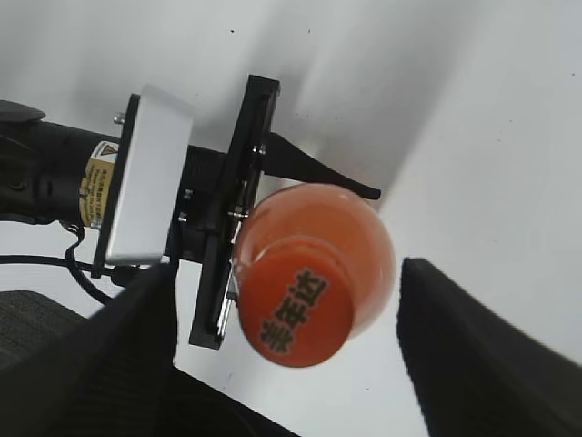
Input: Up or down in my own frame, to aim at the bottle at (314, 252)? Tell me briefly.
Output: Shift up, then it points at the bottle at (314, 252).
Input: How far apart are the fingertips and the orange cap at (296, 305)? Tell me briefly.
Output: The gap is 0.014 metres.
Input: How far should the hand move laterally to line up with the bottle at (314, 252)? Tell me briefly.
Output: That's 0.006 metres right.
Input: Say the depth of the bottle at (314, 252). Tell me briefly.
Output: It's roughly 0.112 metres from the lens.
